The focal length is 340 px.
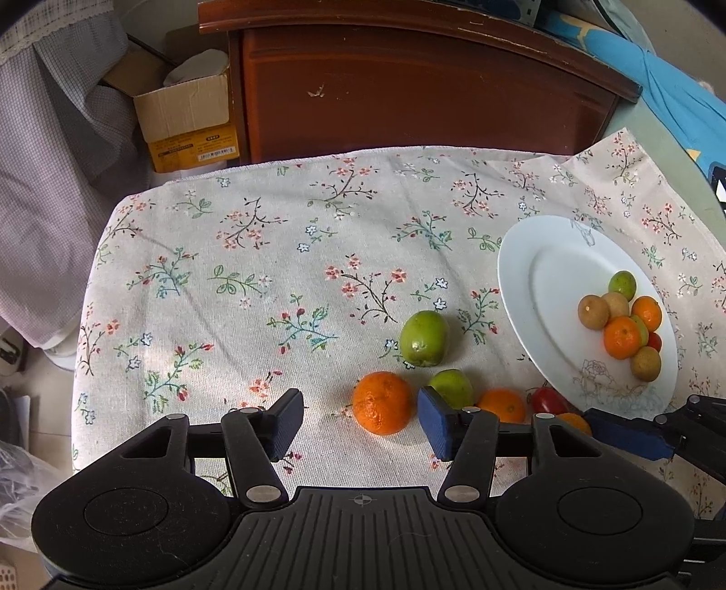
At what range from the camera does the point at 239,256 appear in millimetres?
230

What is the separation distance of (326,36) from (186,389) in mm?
277

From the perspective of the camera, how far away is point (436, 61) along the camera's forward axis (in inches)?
9.33

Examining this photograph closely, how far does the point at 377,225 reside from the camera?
0.839 ft

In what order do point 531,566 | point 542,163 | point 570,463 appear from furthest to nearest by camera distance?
point 542,163 > point 570,463 > point 531,566

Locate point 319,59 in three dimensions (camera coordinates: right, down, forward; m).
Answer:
(-0.037, -0.211, 0.221)

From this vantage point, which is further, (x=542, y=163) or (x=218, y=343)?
(x=542, y=163)

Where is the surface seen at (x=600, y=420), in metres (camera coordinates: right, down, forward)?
(0.125, 0.057, 0.140)

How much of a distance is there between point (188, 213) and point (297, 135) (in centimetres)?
12.3

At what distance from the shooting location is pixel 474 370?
20.0 centimetres

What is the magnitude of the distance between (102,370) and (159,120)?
0.326 metres

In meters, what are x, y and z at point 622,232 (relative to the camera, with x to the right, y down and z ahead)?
(0.311, -0.097, 0.312)

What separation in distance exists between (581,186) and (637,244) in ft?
0.330

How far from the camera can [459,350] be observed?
0.206 m

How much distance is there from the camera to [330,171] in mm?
284

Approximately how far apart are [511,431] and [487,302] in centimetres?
15.8

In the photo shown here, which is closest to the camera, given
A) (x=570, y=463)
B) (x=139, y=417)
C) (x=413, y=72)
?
(x=570, y=463)

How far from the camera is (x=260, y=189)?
26.7cm

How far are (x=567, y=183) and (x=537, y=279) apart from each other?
19.2cm

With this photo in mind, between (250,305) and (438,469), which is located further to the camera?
(250,305)

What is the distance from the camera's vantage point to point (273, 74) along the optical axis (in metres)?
0.225

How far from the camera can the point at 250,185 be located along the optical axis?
0.878ft

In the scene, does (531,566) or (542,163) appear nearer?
(531,566)
